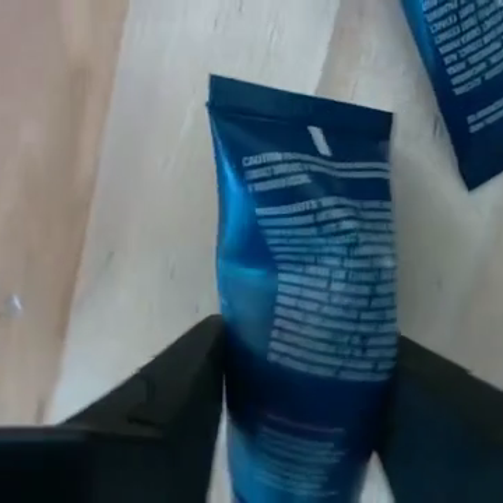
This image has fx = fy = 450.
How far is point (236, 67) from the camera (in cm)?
8.9
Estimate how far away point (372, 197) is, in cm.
7.7
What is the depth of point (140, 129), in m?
0.093
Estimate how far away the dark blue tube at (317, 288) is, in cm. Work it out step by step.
Physical size ≈ 3.0 cm
Opposite edges: (219, 291), (394, 286)
Size in the image = √((394 − 219)² + (291 − 286)²) = 175 px
Depth = focal length × physical size ÷ size in the image = 450 × 3.0 ÷ 175 = 7.7 cm
